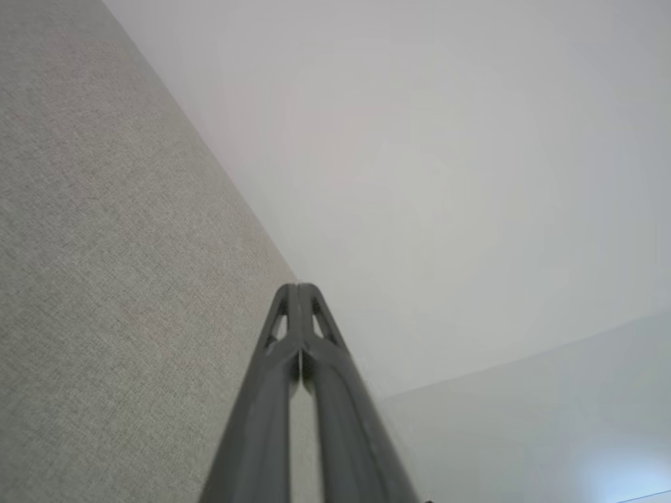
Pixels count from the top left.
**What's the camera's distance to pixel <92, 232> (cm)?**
19.3cm

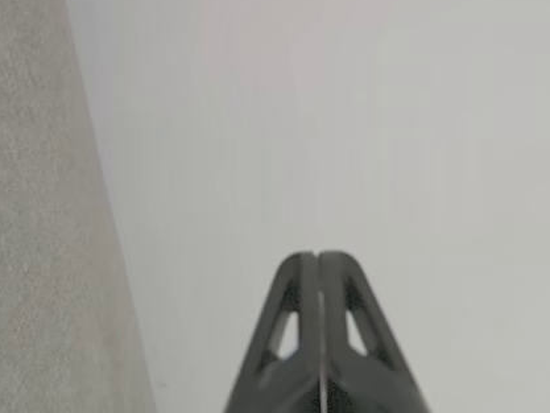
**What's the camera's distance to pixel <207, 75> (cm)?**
57.3cm

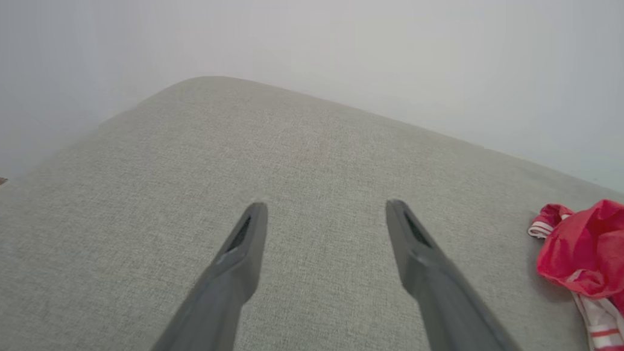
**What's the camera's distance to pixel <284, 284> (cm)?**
21.4cm

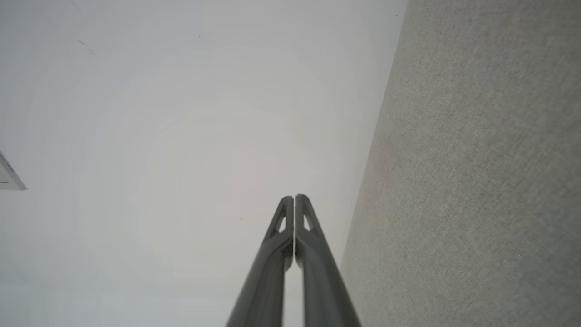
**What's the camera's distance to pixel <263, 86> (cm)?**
52.4cm

